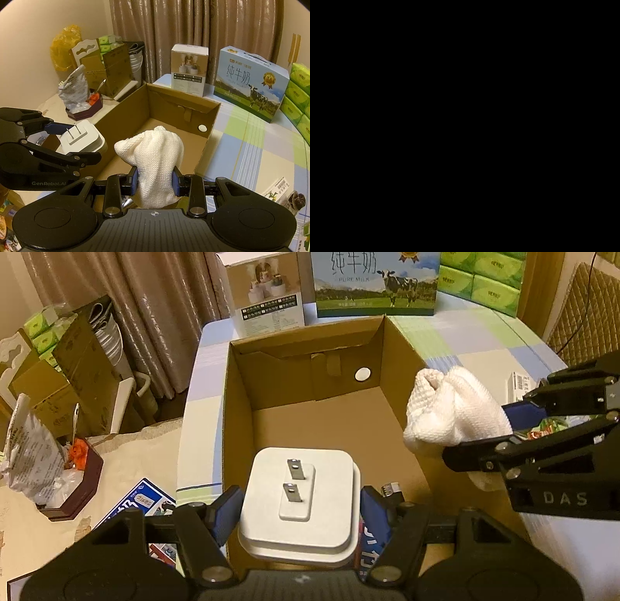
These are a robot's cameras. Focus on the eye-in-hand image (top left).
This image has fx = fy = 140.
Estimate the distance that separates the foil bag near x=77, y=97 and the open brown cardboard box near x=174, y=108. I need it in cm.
Approx. 89.5 cm.

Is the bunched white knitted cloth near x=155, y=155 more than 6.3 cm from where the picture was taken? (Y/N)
Y.

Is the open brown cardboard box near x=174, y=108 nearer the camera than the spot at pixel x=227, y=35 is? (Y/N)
Y.

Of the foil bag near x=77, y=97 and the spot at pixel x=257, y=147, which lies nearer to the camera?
The spot at pixel x=257, y=147.

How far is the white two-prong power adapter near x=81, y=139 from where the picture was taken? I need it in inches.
Approx. 7.1 in.

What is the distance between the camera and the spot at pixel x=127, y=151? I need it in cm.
Approx. 13.4 cm.

